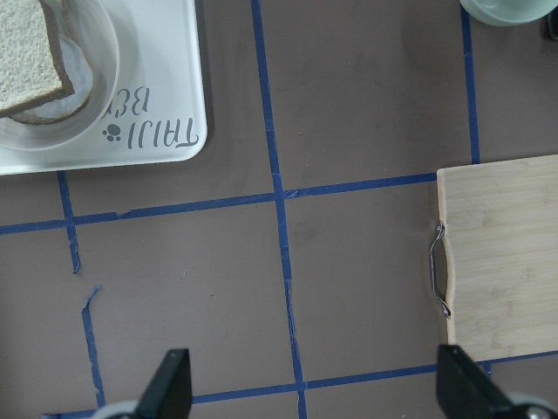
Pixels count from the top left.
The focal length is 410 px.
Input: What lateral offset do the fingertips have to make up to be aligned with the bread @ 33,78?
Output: 256 mm to the left
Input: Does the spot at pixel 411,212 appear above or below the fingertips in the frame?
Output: above
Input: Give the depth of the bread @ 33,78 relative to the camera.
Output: 396 mm
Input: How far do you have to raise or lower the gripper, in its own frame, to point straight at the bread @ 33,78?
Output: 160 mm up
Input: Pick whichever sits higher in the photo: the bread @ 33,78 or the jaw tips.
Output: the bread @ 33,78
